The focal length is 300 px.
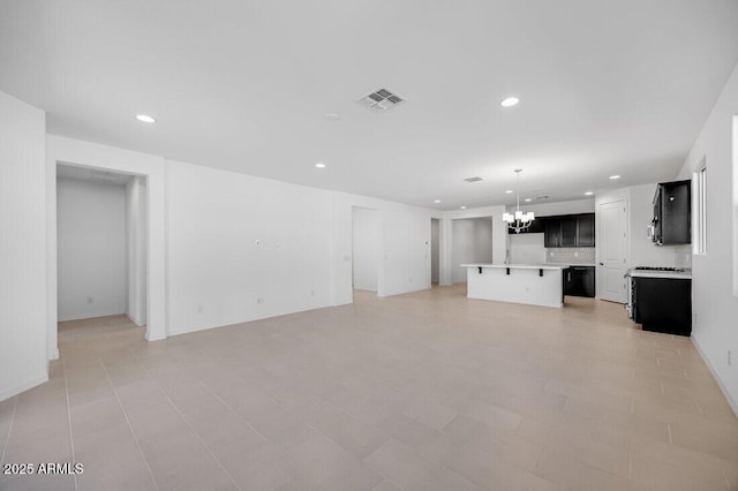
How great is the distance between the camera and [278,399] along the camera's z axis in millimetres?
2725

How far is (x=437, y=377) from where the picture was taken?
316cm

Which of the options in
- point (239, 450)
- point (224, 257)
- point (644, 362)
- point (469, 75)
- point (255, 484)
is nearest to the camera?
point (255, 484)

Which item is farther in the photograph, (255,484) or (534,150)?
(534,150)

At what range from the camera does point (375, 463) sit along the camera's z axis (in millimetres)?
1880

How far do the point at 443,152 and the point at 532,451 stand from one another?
3707 millimetres

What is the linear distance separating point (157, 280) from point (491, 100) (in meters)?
5.17

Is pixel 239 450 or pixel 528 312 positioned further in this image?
pixel 528 312

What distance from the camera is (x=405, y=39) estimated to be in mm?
2025

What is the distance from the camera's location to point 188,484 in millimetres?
1720

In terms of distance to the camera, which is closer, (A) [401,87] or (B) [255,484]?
(B) [255,484]

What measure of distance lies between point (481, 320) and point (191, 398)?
4.75 metres

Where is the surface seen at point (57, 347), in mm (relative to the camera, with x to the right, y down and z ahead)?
(-4030, 1319, 3885)

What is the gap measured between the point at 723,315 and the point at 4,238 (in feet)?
22.1

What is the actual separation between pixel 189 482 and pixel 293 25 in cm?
282

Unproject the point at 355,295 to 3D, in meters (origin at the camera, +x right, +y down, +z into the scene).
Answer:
(-0.40, 1.50, 9.00)

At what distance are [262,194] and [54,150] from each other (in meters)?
2.90

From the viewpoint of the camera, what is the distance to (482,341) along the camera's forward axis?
172 inches

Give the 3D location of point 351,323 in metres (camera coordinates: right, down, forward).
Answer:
(-0.33, 1.44, 5.58)

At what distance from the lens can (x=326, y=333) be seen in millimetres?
4887

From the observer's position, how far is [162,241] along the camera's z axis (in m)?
4.71

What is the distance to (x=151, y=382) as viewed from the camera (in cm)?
311

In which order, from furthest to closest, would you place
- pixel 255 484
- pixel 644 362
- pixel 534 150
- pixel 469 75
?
pixel 534 150 > pixel 644 362 > pixel 469 75 > pixel 255 484
